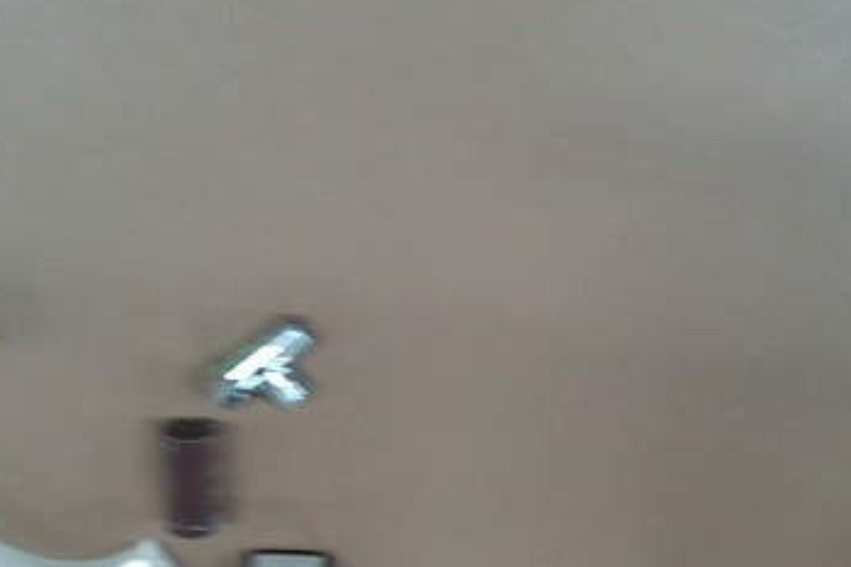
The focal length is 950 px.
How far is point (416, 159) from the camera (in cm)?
47.3
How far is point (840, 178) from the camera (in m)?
0.492
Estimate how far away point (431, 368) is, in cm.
51.7
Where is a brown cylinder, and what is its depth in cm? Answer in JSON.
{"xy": [193, 439], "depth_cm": 49.7}
